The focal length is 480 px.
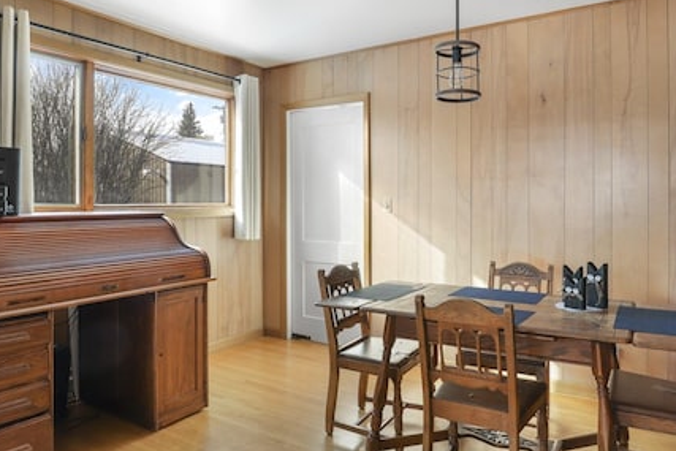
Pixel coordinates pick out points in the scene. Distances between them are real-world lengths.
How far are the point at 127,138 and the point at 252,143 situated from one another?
104 cm

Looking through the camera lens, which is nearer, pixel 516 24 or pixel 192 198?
pixel 516 24

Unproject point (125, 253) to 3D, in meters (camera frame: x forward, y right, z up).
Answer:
(2.90, -1.17, -0.16)

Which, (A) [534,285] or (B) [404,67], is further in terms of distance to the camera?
(B) [404,67]

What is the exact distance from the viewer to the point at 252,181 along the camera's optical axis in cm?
451

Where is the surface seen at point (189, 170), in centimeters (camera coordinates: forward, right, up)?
(428, -123, 48)

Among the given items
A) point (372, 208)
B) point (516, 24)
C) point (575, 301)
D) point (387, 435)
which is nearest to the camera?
point (575, 301)

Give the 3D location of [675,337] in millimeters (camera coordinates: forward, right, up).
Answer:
(1733, 1304, -435)

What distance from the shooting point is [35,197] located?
3.33m

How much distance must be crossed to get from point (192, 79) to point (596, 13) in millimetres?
3135

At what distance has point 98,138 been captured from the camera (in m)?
3.68

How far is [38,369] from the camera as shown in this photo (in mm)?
2480

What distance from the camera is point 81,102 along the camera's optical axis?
11.6 ft

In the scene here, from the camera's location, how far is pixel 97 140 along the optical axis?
3661 mm

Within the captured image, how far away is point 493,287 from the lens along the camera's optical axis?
9.97 feet

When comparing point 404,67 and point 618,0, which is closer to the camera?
point 618,0

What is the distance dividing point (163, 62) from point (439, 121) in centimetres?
221

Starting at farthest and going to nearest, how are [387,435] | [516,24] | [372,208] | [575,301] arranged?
[372,208]
[516,24]
[387,435]
[575,301]

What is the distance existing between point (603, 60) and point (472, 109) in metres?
0.95

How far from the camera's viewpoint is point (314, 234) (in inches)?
180

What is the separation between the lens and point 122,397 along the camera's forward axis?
3.12 metres

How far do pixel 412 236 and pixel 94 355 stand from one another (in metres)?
2.34

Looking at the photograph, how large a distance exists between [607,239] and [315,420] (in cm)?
218
